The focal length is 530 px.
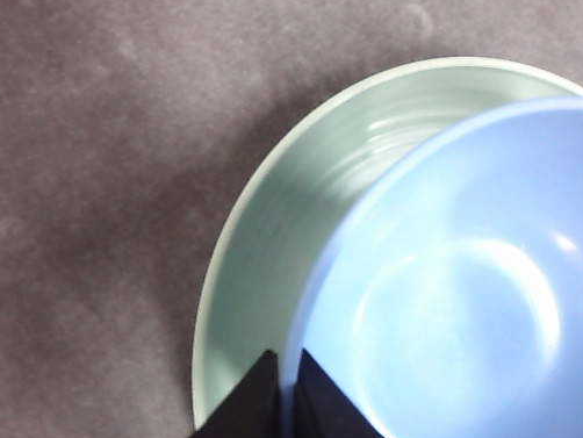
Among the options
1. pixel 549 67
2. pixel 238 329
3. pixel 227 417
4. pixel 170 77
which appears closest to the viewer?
pixel 227 417

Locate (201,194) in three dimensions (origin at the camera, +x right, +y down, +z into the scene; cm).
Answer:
(-3.0, -0.8, 17.8)

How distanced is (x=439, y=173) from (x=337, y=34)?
0.262 feet

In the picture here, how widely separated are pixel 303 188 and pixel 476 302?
70 mm

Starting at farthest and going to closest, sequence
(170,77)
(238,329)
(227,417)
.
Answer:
1. (170,77)
2. (238,329)
3. (227,417)

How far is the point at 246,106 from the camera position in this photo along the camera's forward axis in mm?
186

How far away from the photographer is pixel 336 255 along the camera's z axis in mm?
117

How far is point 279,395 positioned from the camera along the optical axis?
10.4cm

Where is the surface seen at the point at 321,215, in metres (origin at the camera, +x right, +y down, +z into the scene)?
(0.010, -0.001, 0.182)

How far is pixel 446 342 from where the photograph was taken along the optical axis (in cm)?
17.7

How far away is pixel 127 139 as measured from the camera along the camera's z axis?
0.17 meters

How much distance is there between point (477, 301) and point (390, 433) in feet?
0.17

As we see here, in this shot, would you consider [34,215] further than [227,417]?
Yes

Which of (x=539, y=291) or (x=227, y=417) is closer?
(x=227, y=417)

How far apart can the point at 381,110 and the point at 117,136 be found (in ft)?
0.29

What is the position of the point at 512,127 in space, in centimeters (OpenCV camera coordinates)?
(5.4, -2.2, 13.1)

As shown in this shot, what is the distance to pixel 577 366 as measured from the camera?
174 mm

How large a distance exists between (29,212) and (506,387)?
16.5 cm

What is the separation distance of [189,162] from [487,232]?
3.98 inches

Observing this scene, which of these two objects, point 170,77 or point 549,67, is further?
point 549,67

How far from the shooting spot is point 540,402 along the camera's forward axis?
0.17 m

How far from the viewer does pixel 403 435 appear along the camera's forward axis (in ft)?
0.56

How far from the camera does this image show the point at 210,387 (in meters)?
0.15
